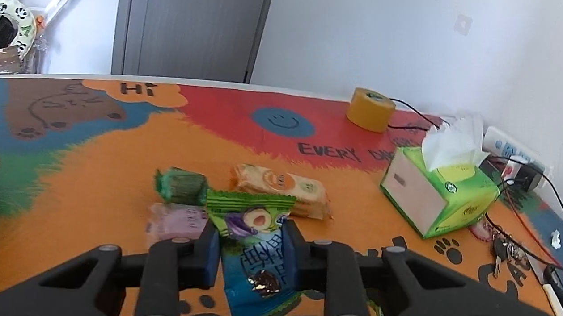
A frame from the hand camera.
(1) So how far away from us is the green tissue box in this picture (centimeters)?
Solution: Its depth is about 29.1 cm.
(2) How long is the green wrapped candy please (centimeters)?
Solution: 4.3 cm.
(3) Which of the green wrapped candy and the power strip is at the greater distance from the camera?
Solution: The power strip is further away.
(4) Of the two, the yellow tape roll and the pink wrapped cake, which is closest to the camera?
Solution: The pink wrapped cake is the nearer one.
